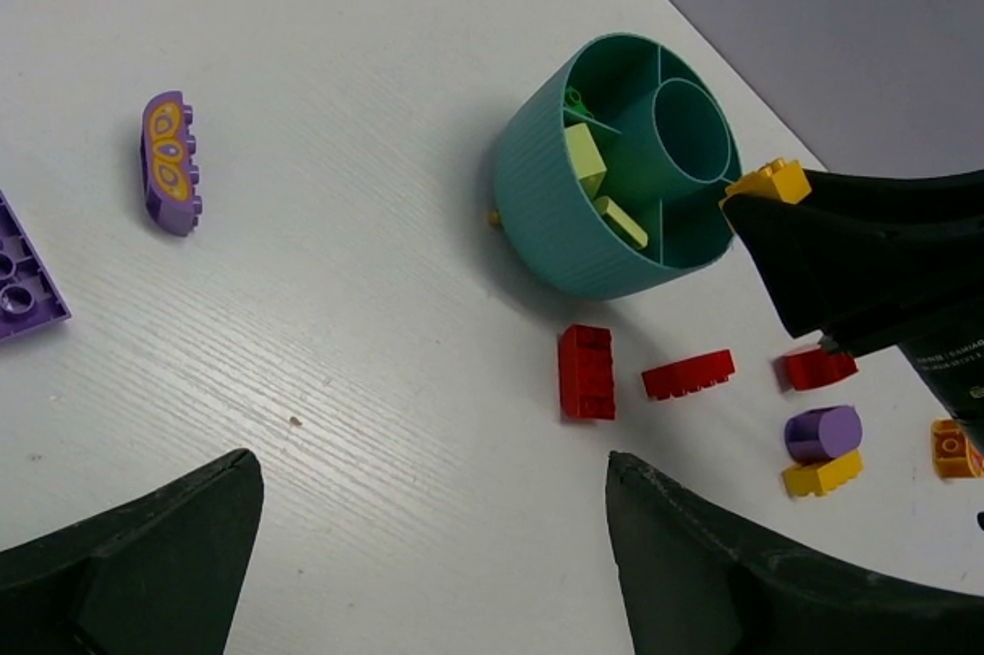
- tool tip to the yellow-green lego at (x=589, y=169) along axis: 0.234 m.
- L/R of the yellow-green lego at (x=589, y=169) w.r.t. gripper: Right.
